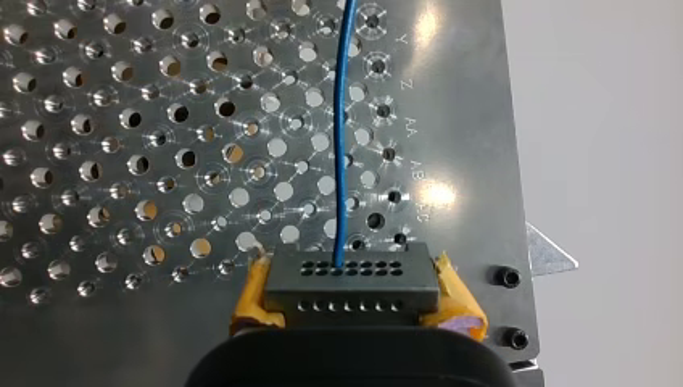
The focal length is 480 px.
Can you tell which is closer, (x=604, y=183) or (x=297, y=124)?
(x=297, y=124)

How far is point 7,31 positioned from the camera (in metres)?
0.202

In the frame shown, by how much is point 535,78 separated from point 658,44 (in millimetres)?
76

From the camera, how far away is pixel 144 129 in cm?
21.1

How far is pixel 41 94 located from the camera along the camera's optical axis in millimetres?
205

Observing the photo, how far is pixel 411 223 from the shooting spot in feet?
0.741

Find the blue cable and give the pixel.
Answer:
(340, 121)

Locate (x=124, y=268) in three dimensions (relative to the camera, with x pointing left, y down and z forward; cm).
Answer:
(9.6, 2.7, 21.3)

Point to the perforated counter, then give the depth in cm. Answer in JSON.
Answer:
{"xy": [121, 162], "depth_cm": 21.0}

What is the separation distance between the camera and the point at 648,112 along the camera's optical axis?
26.4 centimetres

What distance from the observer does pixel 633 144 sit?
10.31 inches

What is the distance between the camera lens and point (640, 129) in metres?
0.263

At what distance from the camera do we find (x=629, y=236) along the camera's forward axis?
10.35 inches

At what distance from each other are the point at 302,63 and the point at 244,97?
30 mm

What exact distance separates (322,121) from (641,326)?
0.208 meters

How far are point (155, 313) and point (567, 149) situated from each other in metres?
0.218

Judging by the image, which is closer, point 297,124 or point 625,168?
point 297,124

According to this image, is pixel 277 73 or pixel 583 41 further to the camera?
pixel 583 41

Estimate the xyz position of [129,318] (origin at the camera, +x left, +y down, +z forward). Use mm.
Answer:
(94, 49, 214)
